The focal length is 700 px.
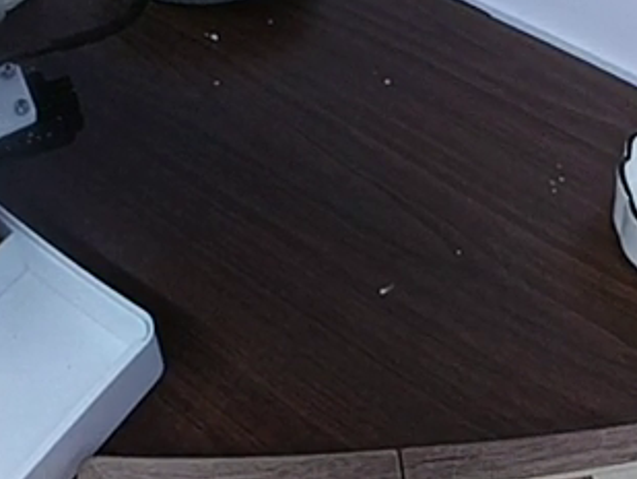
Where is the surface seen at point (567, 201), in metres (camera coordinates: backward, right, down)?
(-0.434, 0.162, -0.023)

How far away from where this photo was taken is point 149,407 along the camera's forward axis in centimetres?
33.6

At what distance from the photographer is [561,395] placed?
0.35 meters

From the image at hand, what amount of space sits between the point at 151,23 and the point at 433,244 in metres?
0.29

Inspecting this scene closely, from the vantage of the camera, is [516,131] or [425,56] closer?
[516,131]

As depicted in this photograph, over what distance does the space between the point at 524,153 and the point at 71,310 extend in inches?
12.07

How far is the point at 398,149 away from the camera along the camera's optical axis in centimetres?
45.5

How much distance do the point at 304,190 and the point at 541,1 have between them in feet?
0.95

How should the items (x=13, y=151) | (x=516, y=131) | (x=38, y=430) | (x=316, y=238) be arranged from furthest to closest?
(x=516, y=131) > (x=316, y=238) > (x=38, y=430) > (x=13, y=151)

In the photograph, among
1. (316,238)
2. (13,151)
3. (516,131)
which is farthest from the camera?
(516,131)

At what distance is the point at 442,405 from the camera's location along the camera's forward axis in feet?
1.13

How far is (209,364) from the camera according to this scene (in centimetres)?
35.4

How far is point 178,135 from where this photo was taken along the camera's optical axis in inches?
17.74

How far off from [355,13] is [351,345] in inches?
11.81

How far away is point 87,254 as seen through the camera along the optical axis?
15.29 inches

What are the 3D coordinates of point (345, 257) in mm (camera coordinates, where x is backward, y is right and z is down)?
(-400, 15, 10)

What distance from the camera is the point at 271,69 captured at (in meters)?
0.50

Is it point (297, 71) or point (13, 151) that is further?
point (297, 71)

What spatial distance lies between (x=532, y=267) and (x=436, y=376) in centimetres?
9.7

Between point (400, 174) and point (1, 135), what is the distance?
250 millimetres

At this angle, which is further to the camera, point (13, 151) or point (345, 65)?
point (345, 65)

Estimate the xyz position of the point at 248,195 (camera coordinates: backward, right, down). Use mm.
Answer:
(-424, -43, -27)

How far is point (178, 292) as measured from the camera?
37.8cm
